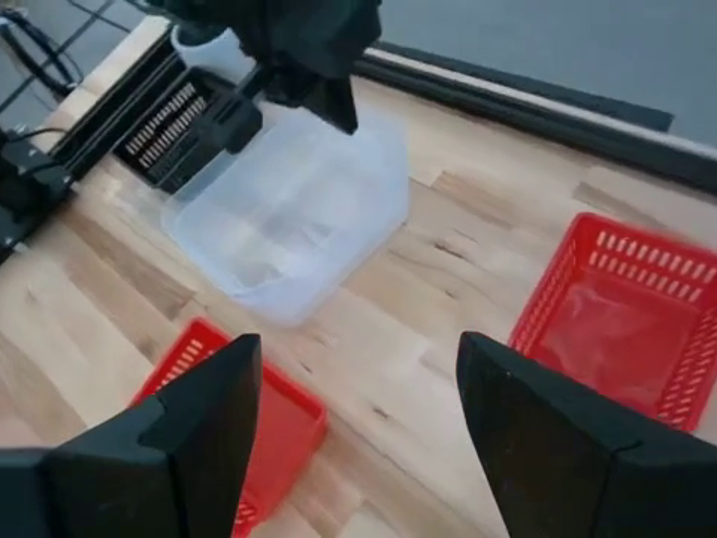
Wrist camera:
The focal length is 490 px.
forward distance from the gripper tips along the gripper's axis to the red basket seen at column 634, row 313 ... 242 millimetres
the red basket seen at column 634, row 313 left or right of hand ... right
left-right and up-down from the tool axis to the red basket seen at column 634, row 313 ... 234 millimetres to the right, 104 millimetres down
